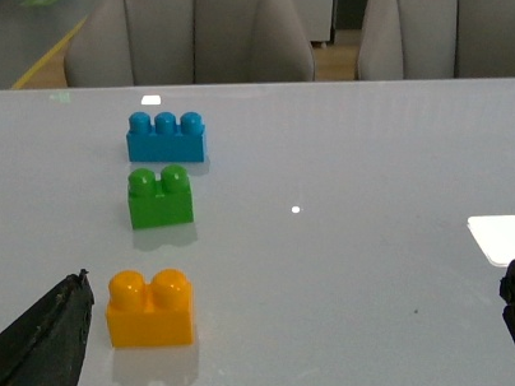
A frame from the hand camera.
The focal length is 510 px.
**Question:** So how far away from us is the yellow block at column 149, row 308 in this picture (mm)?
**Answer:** Estimated at 377 millimetres.

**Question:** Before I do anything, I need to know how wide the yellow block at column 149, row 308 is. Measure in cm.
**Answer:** I'd estimate 6.4 centimetres.

